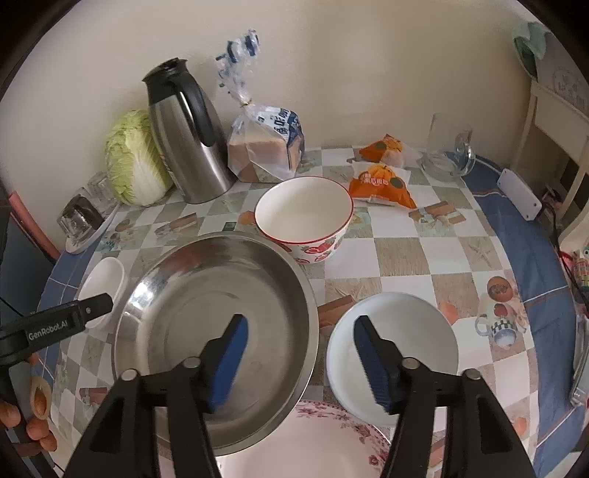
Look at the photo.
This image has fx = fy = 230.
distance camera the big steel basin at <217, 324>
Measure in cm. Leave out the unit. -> 22.2
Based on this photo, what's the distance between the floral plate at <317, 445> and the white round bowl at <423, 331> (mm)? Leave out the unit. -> 145
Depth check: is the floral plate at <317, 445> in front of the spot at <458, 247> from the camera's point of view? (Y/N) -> Y
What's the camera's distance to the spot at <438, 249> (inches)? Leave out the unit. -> 10.4
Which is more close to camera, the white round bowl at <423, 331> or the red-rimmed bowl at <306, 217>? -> white round bowl
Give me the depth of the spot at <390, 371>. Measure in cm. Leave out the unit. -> 7.0
